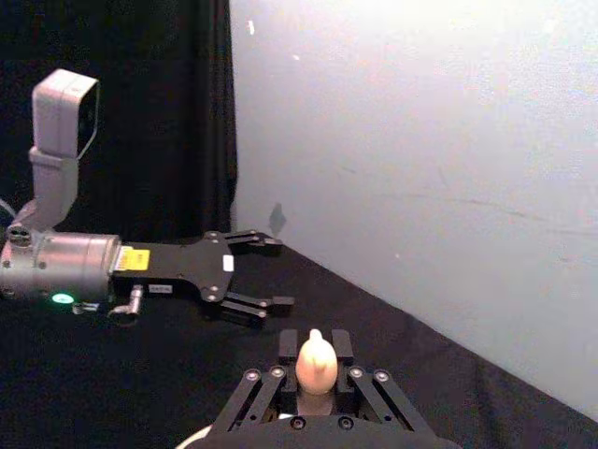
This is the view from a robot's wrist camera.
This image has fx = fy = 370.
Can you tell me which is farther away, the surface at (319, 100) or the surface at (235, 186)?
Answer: the surface at (235, 186)
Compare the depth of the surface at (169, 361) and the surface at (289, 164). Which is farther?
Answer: the surface at (289, 164)
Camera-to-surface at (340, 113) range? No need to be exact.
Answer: about 61 centimetres
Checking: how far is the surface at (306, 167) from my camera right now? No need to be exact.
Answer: about 71 centimetres
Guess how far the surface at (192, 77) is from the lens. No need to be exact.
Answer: about 90 centimetres
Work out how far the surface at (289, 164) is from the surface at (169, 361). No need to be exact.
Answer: about 46 centimetres
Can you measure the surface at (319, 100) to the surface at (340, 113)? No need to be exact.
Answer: about 6 centimetres
